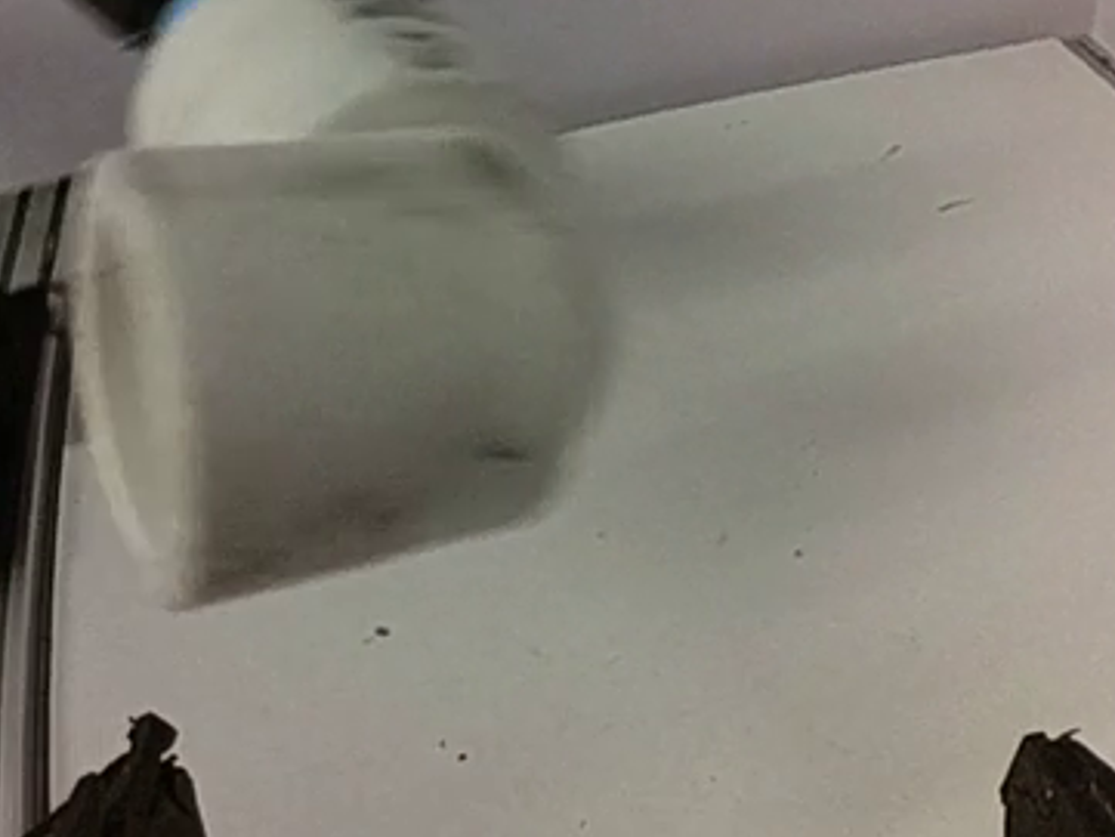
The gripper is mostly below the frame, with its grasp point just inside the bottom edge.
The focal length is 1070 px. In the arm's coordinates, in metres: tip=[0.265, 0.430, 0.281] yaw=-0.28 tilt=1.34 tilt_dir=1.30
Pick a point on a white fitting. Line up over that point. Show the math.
White fitting: pixel (341, 319)
Spot straight below the gripper: below the picture
Error right in the picture ≈ -0.016 m
Error up in the picture ≈ 0.011 m
Picture right, in the arm's axes = (cos(yaw), sin(yaw)) = (cos(-0.28), sin(-0.28)) = (0.961, -0.276)
Picture up, in the arm's axes = (-sin(yaw), cos(yaw)) = (0.276, 0.961)
Move = error right * picture right + error up * picture up = -0.016 * (0.961, -0.276) + 0.011 * (0.276, 0.961) = (-0.012, 0.015) m
Goal = tip + move = (0.265, 0.430) + (-0.012, 0.015) = (0.253, 0.445) m
Length of the move = sqrt((-0.012)^2 + 0.015^2) = 0.019 m
Lined up before moving (within 0.02 m)? 0.019 < 0.02, so yes
